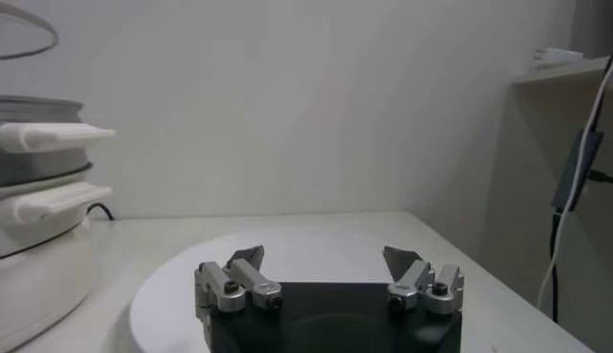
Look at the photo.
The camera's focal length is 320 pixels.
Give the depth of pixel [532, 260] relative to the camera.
72.1 cm

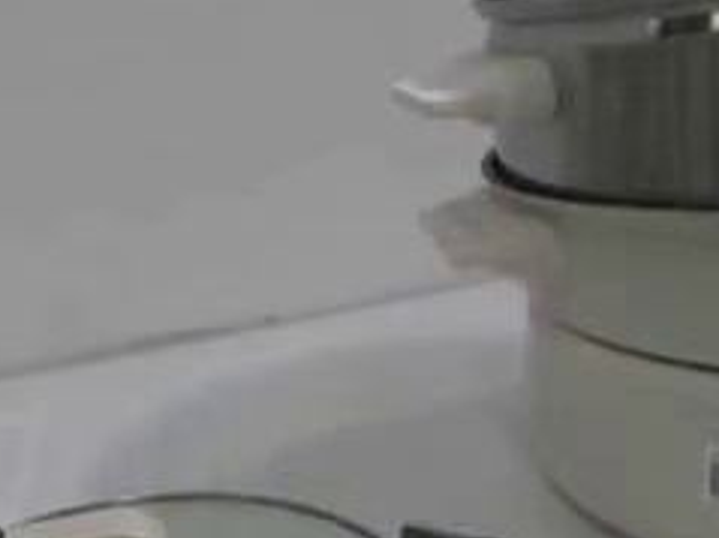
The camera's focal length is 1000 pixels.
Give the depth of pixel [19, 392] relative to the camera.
71.9 cm

